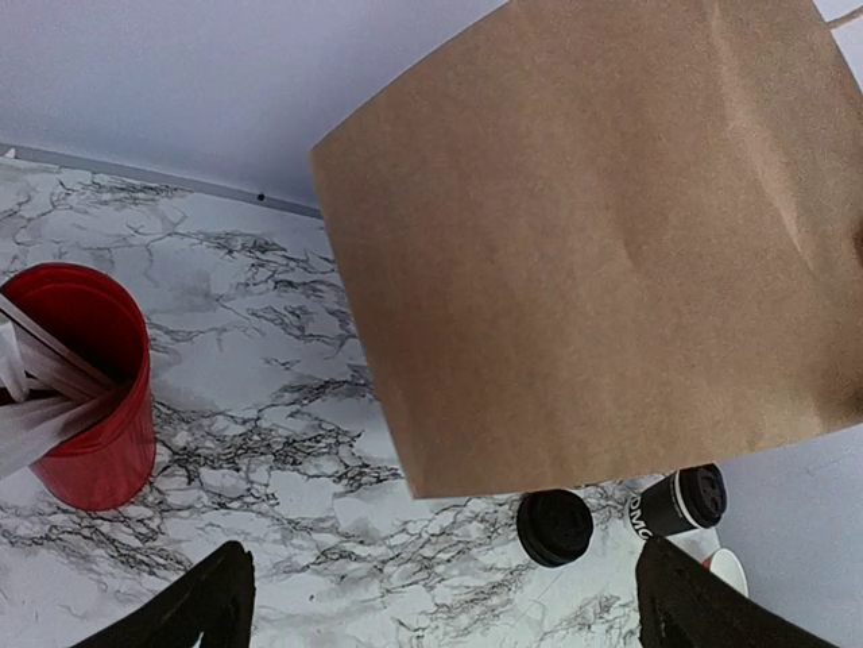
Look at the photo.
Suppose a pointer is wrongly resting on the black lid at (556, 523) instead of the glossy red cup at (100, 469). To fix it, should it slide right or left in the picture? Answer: Left
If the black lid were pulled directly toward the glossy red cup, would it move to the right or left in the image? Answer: Left
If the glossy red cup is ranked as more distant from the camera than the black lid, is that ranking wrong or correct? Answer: Wrong
